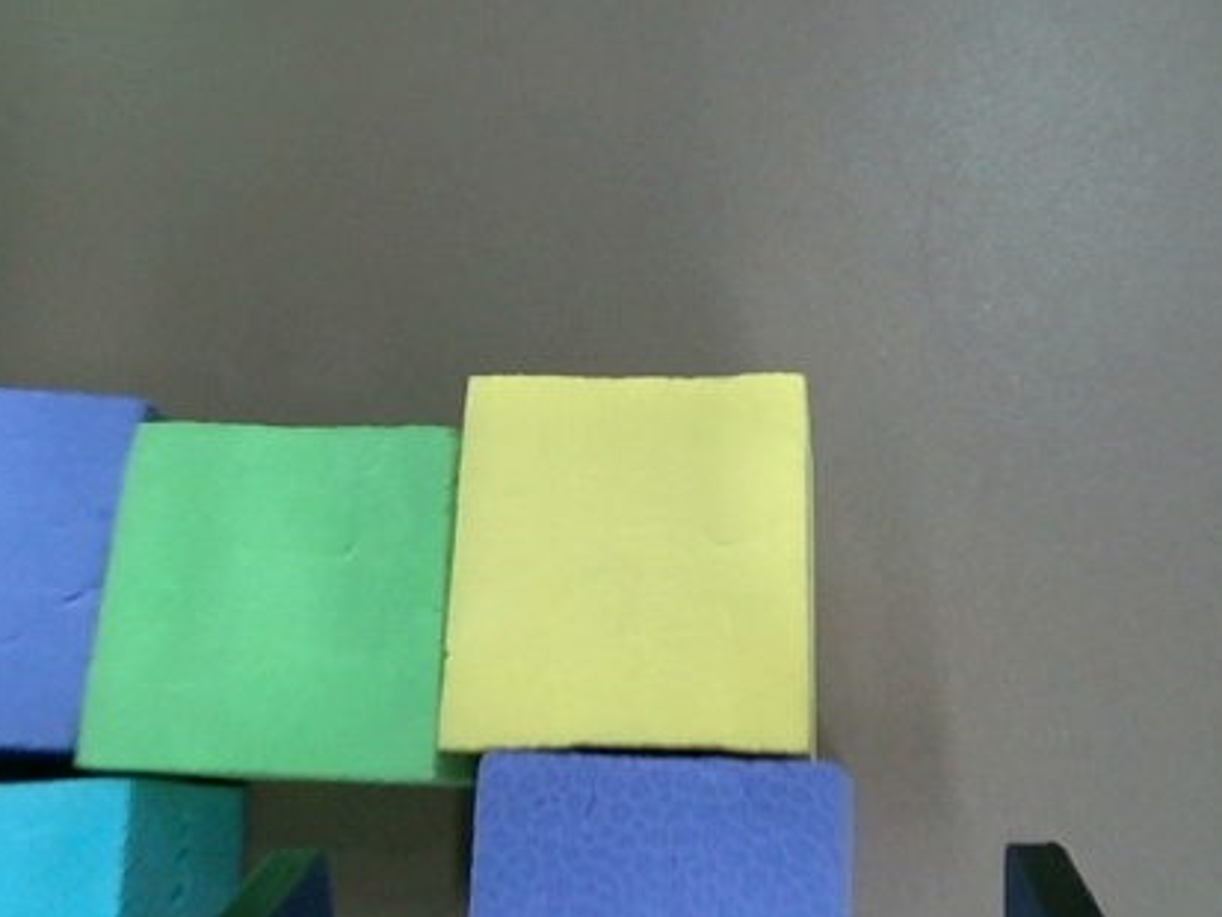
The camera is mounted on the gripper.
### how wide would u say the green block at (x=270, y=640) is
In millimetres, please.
55 millimetres.

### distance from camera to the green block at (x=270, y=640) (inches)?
7.1 inches.

